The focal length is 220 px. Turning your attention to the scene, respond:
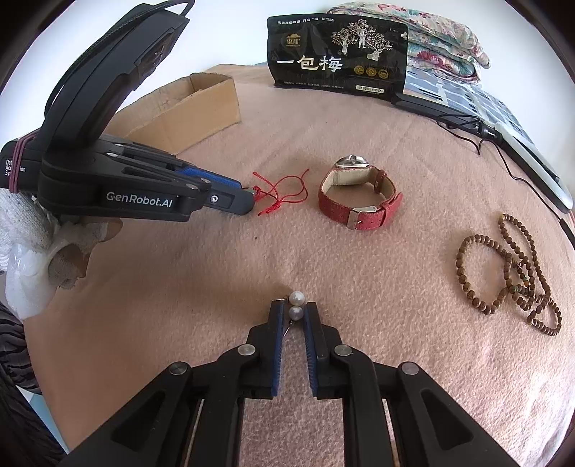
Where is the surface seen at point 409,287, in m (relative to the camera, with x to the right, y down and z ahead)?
(0.075, 0.024, 0.122)

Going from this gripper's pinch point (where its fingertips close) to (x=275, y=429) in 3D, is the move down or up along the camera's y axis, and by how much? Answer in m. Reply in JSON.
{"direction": "down", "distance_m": 0.057}

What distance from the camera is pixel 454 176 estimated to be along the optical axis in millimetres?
177

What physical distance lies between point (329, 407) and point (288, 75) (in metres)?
0.437

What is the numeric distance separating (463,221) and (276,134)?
20.8 cm

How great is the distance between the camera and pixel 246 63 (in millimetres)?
535

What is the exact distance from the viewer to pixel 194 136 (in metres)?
0.218

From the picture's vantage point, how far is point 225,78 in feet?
0.685

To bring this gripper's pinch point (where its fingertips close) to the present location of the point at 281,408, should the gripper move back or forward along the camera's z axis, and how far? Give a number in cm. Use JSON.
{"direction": "back", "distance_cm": 3.6}

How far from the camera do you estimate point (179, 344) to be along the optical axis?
0.373 ft

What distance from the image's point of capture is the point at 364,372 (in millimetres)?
63

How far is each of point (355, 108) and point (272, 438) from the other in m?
0.362

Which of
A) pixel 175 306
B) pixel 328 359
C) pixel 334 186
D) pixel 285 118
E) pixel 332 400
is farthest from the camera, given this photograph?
pixel 285 118

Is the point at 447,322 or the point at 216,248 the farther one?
the point at 216,248

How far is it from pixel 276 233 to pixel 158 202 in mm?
82

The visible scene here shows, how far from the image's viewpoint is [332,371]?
2.73 inches

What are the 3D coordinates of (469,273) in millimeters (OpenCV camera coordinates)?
(132, 17, 122)

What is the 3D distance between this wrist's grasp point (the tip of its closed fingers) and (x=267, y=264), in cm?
3.2

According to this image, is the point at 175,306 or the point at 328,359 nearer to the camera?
the point at 328,359

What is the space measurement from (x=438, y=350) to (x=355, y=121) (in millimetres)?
259

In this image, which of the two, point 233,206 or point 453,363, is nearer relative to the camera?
point 453,363

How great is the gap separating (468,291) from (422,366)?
0.198 ft

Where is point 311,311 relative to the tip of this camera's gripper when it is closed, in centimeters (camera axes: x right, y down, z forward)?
(1.0, -0.6, -2.2)

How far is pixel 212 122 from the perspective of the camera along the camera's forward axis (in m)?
0.221

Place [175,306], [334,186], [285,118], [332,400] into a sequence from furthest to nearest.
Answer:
[285,118], [334,186], [175,306], [332,400]

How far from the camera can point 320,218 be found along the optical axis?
155mm

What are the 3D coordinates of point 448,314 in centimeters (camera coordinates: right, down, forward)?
(10.1, 4.1, 11.0)
